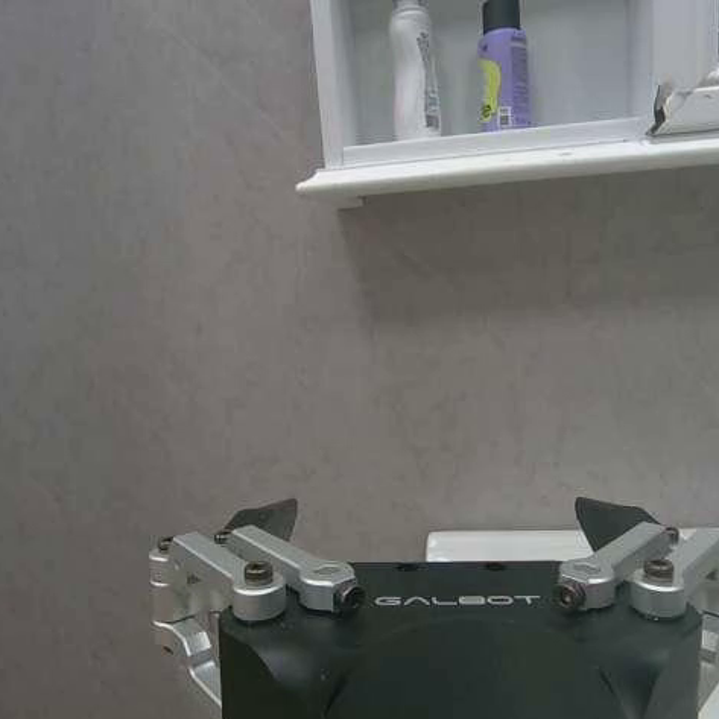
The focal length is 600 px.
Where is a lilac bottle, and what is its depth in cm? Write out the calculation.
Position in the image: (503, 53)
Edges: (481, 66), (528, 65)
Size in pixels = √((528 − 481)² + (66 − 65)²) = 47 px
Physical size ≈ 4.0 cm
Depth = focal length × physical size / size in pixels = 600 × 4.0 / 47 = 51.1 cm
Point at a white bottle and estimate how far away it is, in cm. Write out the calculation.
Position in the image: (412, 52)
Edges: (394, 70), (435, 68)
Size in pixels = √((435 − 394)² + (70 − 68)²) = 41 px
Physical size ≈ 3.6 cm
Depth = focal length × physical size / size in pixels = 600 × 3.6 / 41 = 52.7 cm
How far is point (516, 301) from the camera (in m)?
0.599
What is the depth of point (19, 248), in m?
0.657
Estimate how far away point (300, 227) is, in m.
0.612
